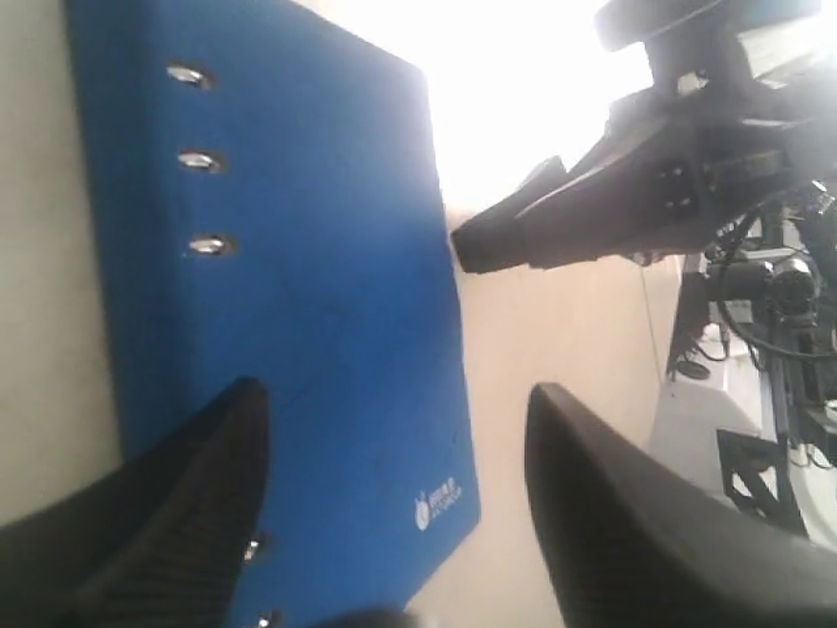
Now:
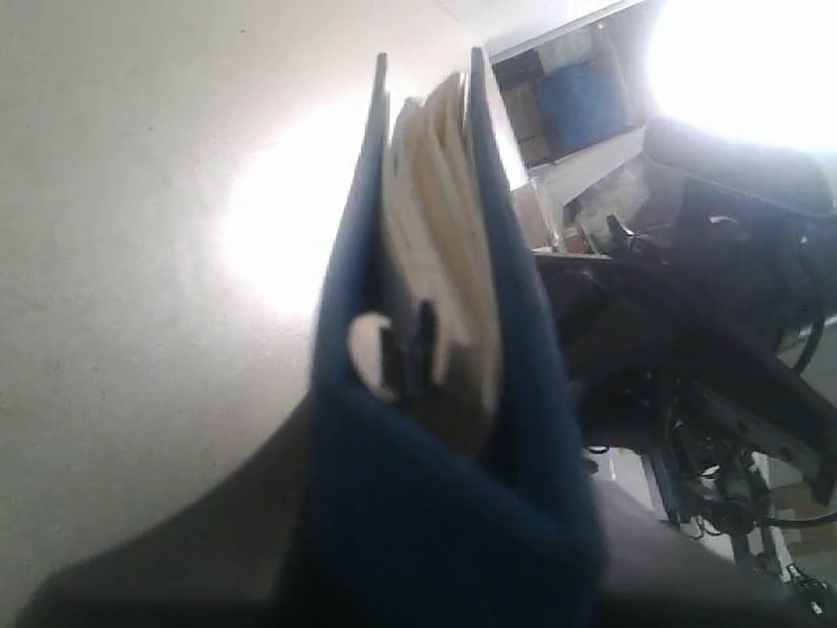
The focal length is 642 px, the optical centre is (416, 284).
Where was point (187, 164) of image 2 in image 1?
out of view
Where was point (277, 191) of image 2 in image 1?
out of view
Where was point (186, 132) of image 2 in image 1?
out of view
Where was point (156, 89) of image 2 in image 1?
out of view
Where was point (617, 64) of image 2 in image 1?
out of view
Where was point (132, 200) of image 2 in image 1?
out of view
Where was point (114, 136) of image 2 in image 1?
out of view
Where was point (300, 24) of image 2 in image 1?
out of view
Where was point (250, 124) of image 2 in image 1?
out of view
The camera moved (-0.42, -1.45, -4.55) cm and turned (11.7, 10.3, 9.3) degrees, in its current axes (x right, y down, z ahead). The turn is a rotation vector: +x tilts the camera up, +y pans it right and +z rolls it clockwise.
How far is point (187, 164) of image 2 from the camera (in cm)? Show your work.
Same point in image 1: out of view, so can't triangulate
Depth by eye ≈ 27.3 cm
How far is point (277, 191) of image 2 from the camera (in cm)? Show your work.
Same point in image 1: out of view, so can't triangulate
Depth by eye ≈ 34.3 cm
